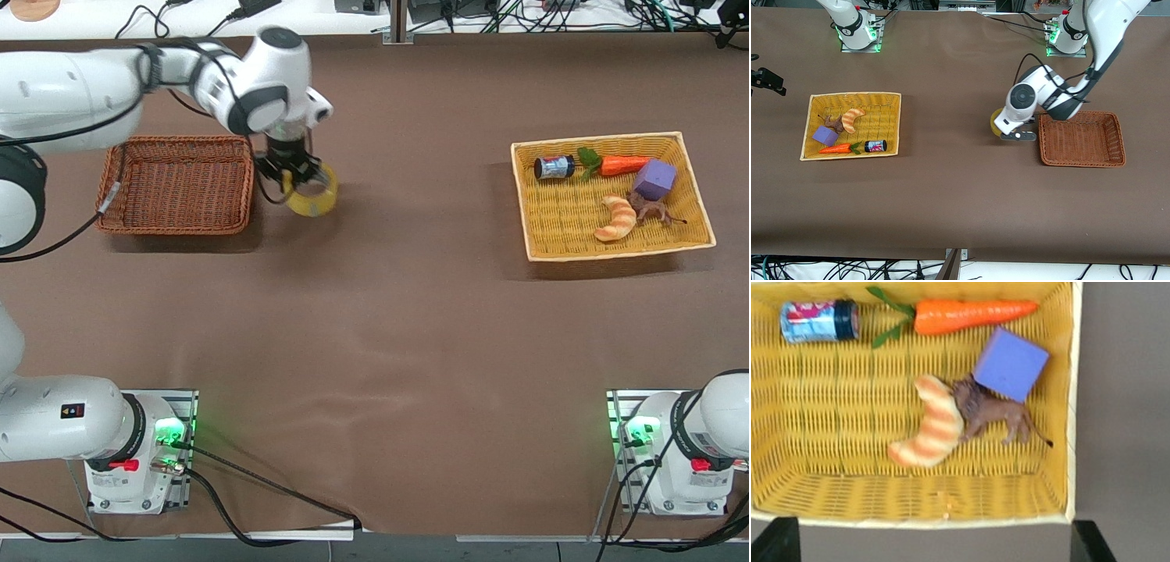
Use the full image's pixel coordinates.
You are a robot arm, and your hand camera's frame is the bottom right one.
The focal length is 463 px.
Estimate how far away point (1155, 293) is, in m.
0.542
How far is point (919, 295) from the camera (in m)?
0.522
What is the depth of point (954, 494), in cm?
55.9
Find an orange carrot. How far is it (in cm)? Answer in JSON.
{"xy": [972, 314], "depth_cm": 52.4}
